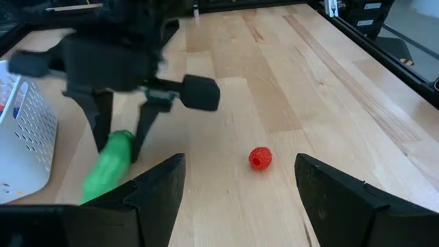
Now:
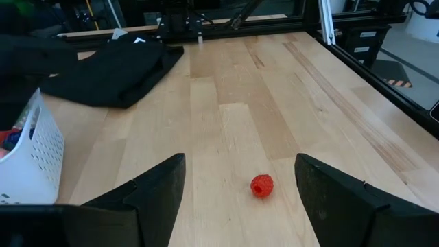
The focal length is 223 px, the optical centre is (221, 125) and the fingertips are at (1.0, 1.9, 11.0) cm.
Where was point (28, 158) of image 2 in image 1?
[13, 137]
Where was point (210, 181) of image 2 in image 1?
[208, 154]
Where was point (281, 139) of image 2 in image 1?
[280, 113]
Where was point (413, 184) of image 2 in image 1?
[414, 155]
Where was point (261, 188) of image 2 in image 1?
[259, 160]
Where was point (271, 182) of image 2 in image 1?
[269, 154]
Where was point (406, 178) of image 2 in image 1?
[406, 149]
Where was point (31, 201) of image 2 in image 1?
[22, 185]
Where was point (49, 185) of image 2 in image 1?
[40, 166]
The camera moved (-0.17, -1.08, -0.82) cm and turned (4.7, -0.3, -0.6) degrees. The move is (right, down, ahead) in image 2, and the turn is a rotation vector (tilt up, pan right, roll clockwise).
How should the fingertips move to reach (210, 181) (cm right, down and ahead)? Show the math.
Same point in image 1: (208, 154)
Lens distortion: small
With the camera's turn undone = (208, 154) rotated by (-4.7, 0.3, 0.6) degrees = (209, 173)
Disparity in y = 173 − 181 = -8 px, too small to triangulate
Depth ≈ 25.9 cm
Right of the camera = (x − centre x) × depth ÷ focal length = (210 − 221) × 25.9 ÷ 223 = -1.3 cm
Down from the camera = (y − centre y) × depth ÷ focal length = (181 − 125) × 25.9 ÷ 223 = 6.5 cm
Offset = (right, down, depth) − fingertips = (-1.3, 6.5, 25.9) − (1.0, 1.9, 11.0) = (-2.3, 4.6, 14.9) cm
Between the fingers? no
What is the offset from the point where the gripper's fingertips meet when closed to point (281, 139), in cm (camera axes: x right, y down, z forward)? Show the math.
Same point in image 1: (280, 113)
Lens distortion: small
With the camera's turn undone = (280, 113) rotated by (-4.7, 0.3, 0.6) degrees = (281, 132)
Disparity in y = 132 − 139 = -7 px, too small to triangulate
Depth ≈ 30.6 cm
Right of the camera = (x − centre x) × depth ÷ focal length = (281 − 221) × 30.6 ÷ 223 = 8.2 cm
Down from the camera = (y − centre y) × depth ÷ focal length = (139 − 125) × 30.6 ÷ 223 = 1.9 cm
Offset = (right, down, depth) − fingertips = (8.2, 1.9, 30.6) − (1.0, 1.9, 11.0) = (7.2, 0.0, 19.6) cm
Between the fingers? no
